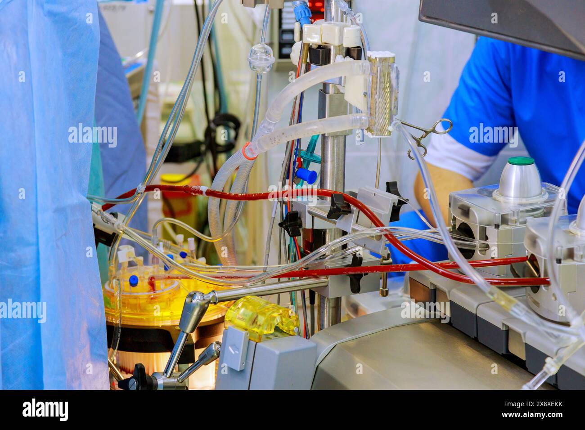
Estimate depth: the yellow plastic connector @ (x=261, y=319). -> ~42.9 inches.
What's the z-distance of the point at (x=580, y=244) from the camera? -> ~39.7 inches.
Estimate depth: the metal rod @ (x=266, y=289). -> ~44.7 inches.
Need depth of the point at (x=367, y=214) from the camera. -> ~43.8 inches.
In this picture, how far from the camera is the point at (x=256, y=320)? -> ~43.0 inches.
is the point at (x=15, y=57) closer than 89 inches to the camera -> Yes.
